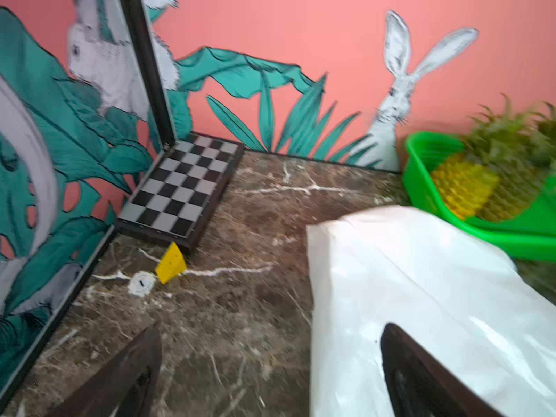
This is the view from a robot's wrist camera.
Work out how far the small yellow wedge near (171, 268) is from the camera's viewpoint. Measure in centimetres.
35cm
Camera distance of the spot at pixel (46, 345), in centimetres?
30cm
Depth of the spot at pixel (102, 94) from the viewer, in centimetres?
37cm
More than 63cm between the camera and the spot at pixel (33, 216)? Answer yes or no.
No
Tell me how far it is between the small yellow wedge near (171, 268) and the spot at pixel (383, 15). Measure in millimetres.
538mm
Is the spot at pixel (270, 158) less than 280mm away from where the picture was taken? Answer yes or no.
No
